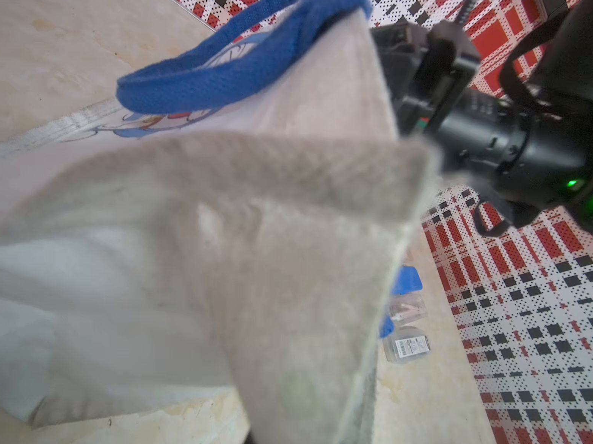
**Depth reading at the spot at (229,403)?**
~0.252 metres

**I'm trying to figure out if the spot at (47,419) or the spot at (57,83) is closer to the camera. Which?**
the spot at (47,419)

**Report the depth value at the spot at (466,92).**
~0.157 metres

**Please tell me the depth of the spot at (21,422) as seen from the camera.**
~0.164 metres

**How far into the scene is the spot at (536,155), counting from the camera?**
~0.157 metres

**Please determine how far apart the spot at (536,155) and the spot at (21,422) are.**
~0.364 metres

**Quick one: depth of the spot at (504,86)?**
~0.182 metres

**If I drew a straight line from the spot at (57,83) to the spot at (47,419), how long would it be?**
~0.304 metres

